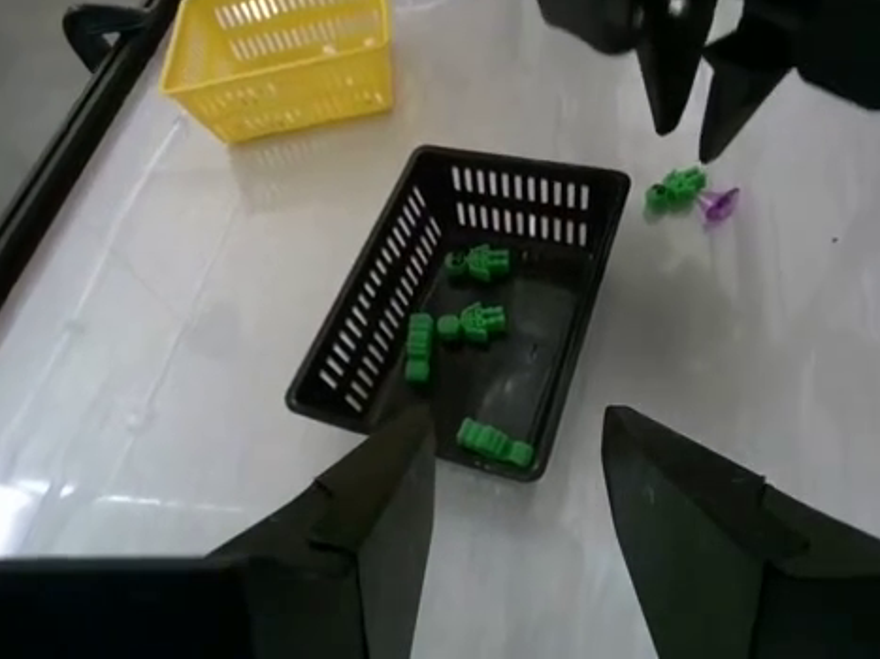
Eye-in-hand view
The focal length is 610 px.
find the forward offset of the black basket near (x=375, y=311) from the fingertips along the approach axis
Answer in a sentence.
For the fingertips to be even with the black basket near (x=375, y=311), the arm must advance 0.184 m.
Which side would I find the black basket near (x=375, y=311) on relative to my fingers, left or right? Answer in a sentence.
Compared with the jaws, the black basket near (x=375, y=311) is off to the left.
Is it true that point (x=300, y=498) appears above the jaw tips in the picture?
No.
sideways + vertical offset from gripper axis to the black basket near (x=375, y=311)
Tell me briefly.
Go 0.054 m left and 0.040 m down.
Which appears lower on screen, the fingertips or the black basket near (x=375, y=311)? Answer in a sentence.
The fingertips are lower in the picture.
